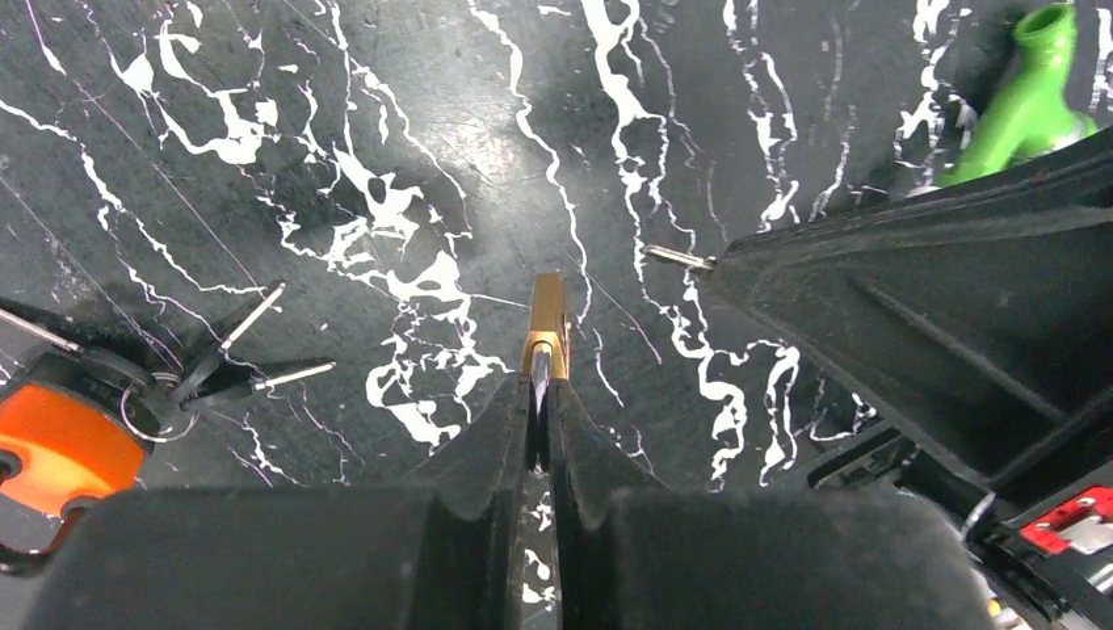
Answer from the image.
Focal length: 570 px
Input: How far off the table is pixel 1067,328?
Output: 5.9 inches
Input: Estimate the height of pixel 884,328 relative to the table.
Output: 4.9 inches
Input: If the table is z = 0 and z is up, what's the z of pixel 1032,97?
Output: 1.0 inches
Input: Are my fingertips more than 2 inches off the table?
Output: Yes
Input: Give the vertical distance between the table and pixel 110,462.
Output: 1.3 inches
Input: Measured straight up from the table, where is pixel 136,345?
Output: 0.0 inches
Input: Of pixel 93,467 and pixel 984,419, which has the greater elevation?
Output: Pixel 984,419
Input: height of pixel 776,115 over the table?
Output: 0.0 inches
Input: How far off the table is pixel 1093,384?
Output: 6.2 inches
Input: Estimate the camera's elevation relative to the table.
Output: 8.1 inches
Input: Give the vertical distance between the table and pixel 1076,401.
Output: 6.2 inches
